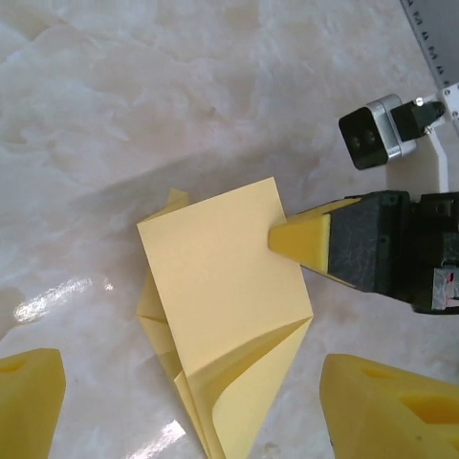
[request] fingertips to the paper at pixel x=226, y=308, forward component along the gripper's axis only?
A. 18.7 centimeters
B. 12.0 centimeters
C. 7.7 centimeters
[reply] B
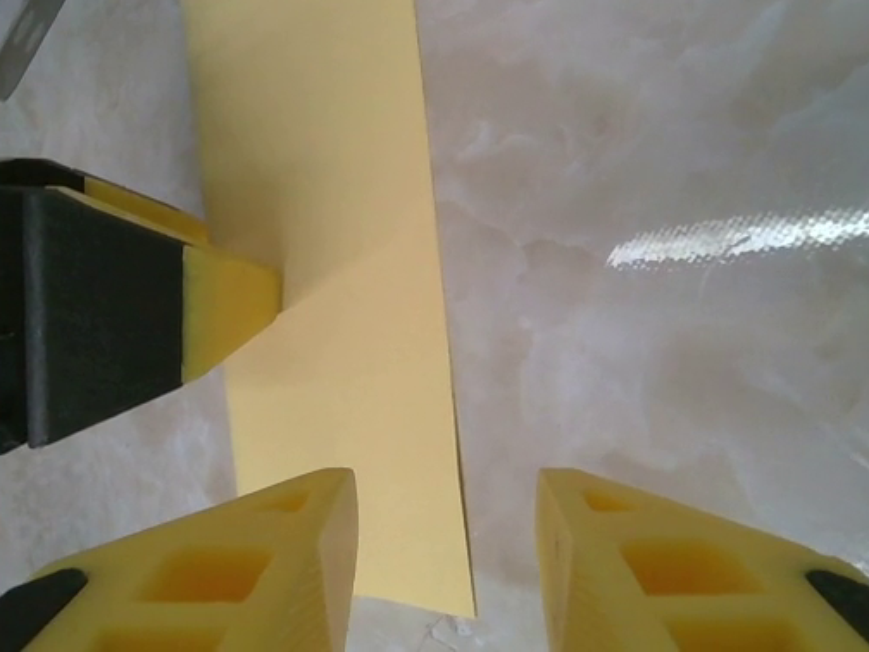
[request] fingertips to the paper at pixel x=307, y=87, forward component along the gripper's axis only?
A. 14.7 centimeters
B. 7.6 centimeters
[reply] A
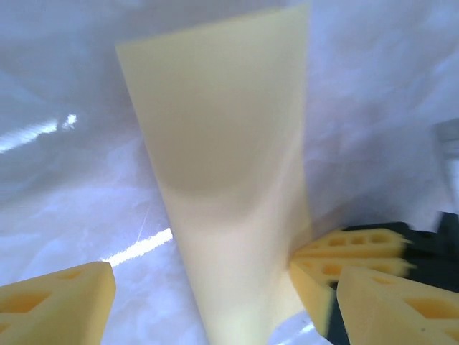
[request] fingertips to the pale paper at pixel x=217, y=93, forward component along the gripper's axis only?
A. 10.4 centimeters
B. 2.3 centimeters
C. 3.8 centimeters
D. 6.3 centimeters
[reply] D
